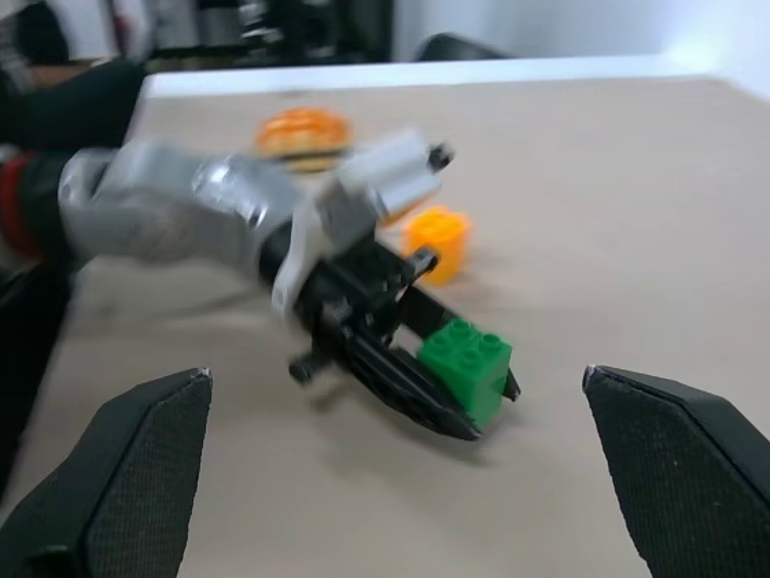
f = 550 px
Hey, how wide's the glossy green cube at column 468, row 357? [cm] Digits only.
4.3
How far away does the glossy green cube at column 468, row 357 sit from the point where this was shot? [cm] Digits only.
24.9
